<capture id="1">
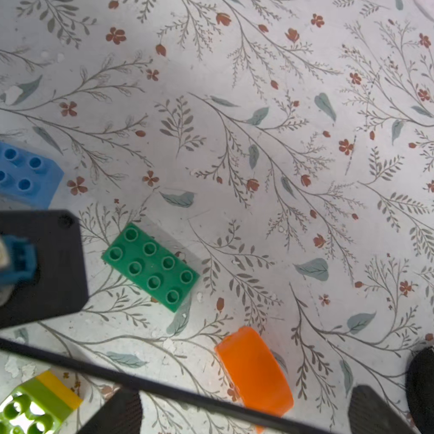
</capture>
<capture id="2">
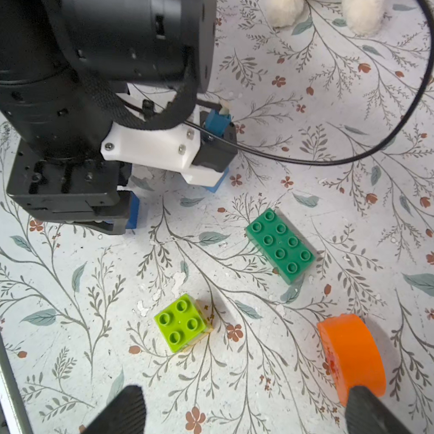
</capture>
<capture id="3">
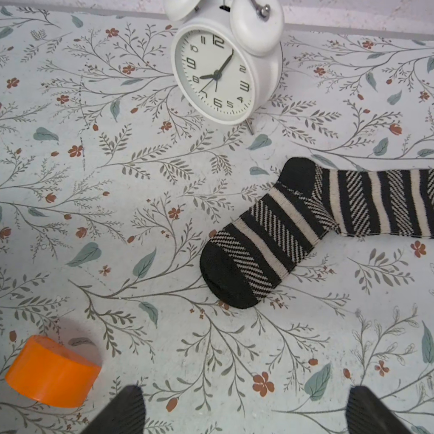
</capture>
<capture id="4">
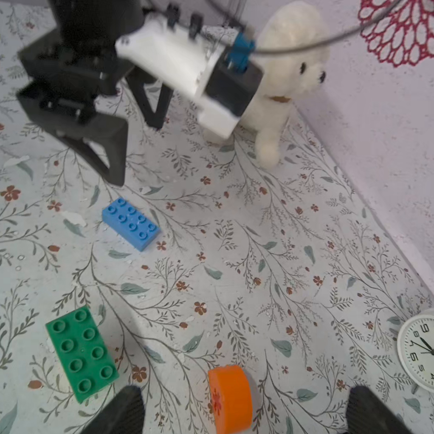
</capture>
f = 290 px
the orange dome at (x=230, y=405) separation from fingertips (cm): 22.4
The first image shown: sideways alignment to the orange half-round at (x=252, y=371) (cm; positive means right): 0.4
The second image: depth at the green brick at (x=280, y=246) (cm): 26.3
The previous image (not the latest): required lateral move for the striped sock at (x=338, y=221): right
